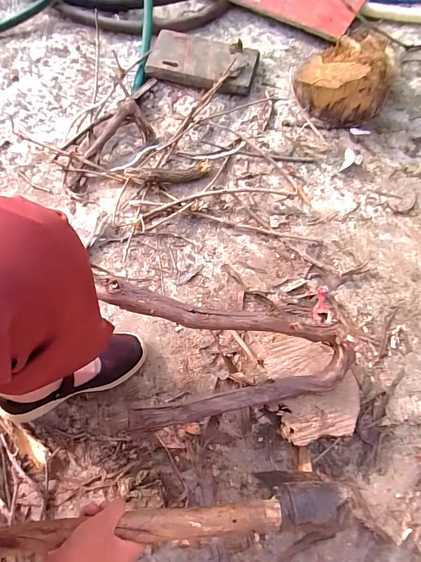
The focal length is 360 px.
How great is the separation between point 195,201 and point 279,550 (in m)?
0.602

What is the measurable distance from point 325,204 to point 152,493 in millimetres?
613

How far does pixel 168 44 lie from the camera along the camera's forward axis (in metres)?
0.865

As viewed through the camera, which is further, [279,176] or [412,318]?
[279,176]

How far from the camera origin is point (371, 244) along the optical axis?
724 millimetres

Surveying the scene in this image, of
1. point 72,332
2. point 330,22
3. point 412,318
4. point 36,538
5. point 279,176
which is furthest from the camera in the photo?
point 330,22

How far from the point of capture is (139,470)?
56.9 centimetres

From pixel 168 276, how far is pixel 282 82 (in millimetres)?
559

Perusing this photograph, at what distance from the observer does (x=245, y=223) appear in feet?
2.421

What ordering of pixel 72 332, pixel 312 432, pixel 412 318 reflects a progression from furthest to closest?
pixel 412 318 → pixel 312 432 → pixel 72 332

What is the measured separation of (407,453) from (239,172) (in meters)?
0.593

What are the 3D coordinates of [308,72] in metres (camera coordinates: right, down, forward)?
(0.217, -0.465, 0.841)

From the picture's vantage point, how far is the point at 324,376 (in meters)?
0.523

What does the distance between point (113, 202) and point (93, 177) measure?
0.072 metres

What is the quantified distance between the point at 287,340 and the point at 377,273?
0.841ft

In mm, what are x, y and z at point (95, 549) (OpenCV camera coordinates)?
(-124, 288, 377)

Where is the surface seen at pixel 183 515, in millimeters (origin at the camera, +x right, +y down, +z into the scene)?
(-33, 280, 427)

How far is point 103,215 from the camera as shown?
0.709 meters

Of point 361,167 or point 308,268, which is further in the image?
point 361,167

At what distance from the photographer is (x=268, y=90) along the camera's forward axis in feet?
2.886

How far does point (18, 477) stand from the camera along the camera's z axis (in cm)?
55.2

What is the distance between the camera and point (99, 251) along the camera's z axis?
70.9 centimetres

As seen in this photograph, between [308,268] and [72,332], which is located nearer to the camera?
[72,332]
